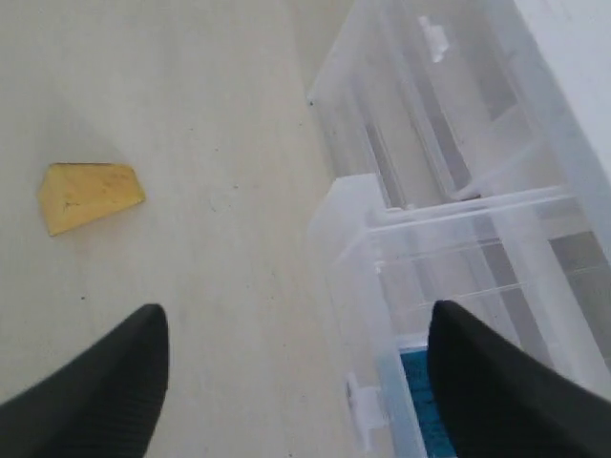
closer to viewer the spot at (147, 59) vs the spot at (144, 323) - the spot at (144, 323)
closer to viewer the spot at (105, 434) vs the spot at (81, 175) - the spot at (105, 434)
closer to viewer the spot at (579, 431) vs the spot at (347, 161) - the spot at (579, 431)
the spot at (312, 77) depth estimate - 482 millimetres
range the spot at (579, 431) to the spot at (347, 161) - 378 millimetres
